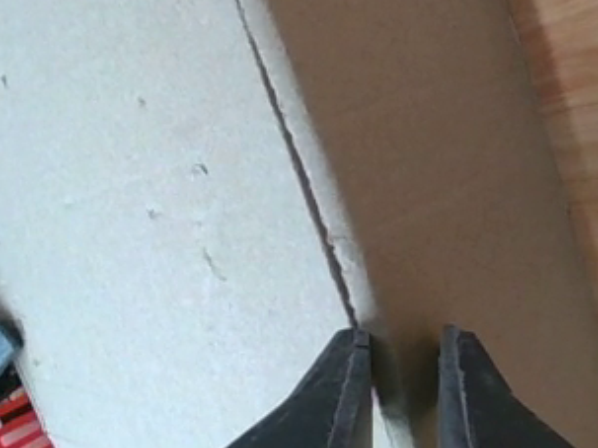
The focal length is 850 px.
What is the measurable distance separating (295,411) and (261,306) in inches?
2.96

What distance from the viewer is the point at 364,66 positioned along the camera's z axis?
146 mm

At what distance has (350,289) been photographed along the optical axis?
0.147m

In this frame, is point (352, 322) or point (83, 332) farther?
point (83, 332)

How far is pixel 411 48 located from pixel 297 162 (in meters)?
0.030

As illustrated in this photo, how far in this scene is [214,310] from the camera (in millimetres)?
195

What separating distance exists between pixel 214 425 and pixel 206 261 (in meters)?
0.054

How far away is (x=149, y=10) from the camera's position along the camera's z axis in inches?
6.70

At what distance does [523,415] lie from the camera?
9.6 centimetres

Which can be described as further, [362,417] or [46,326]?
[46,326]

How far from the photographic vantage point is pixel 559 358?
16.8 cm

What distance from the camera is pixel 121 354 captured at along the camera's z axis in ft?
0.846

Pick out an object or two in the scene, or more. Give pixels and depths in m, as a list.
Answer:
- box (111, 109): 0.201 m

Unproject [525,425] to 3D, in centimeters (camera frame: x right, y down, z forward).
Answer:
(2.6, 2.3, 9.2)

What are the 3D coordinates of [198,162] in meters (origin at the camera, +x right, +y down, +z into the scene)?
(-0.020, -0.012, 0.175)

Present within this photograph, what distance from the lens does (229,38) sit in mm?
149

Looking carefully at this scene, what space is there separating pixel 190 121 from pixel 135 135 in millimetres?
29

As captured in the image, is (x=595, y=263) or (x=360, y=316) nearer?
(x=360, y=316)
